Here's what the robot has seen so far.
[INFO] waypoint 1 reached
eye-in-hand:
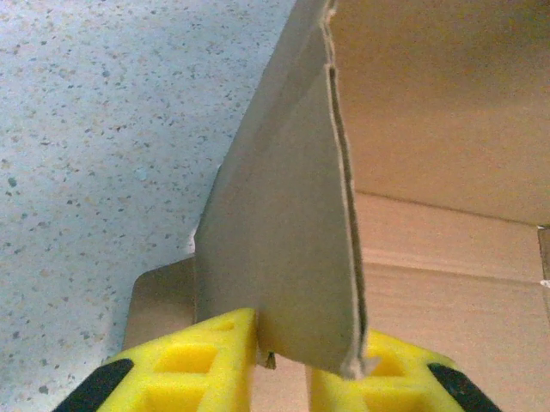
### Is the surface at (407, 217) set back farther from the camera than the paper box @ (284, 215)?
yes

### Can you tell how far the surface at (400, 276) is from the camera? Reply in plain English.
From the look of it, the surface at (400, 276) is 9.3 in from the camera.

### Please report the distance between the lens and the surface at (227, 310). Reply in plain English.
The range from the camera to the surface at (227, 310) is 4.8 in.

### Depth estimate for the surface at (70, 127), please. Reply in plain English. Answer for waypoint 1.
In camera coordinates, the surface at (70, 127) has a depth of 7.6 in.

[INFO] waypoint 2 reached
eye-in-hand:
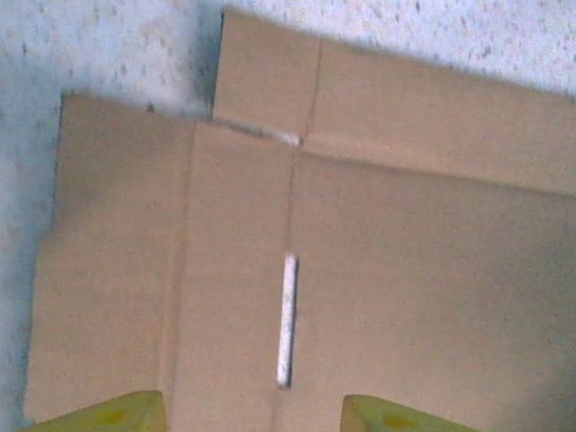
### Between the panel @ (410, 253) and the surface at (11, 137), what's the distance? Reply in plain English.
The surface at (11, 137) lies at a distance from the panel @ (410, 253) of about 7.2 in.

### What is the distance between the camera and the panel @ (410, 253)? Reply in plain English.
From the lens, the panel @ (410, 253) is about 9.7 in away.

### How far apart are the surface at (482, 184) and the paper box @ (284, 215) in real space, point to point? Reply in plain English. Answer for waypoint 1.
Straight-line distance, the surface at (482, 184) to the paper box @ (284, 215): 7.3 in.

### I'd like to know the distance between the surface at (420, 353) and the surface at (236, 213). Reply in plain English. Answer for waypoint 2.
A string stretched from the surface at (420, 353) to the surface at (236, 213) would measure 4.5 in.

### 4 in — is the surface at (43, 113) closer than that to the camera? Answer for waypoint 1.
no

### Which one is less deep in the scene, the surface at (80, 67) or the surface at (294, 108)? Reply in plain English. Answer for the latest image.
When the surface at (80, 67) and the surface at (294, 108) are compared by distance to the camera, the closer is the surface at (80, 67).

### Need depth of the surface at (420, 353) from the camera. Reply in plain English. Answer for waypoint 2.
Looking through the camera, the surface at (420, 353) is about 9.6 in away.

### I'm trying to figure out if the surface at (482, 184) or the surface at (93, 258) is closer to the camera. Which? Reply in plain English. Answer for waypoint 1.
The surface at (482, 184) and the surface at (93, 258) differ in depth, and the closer of them is the surface at (93, 258).

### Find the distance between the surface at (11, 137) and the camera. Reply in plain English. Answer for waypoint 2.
The distance from the camera to the surface at (11, 137) is 7.1 in.

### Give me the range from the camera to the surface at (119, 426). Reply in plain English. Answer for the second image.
From the look of it, the surface at (119, 426) is 2.8 in from the camera.

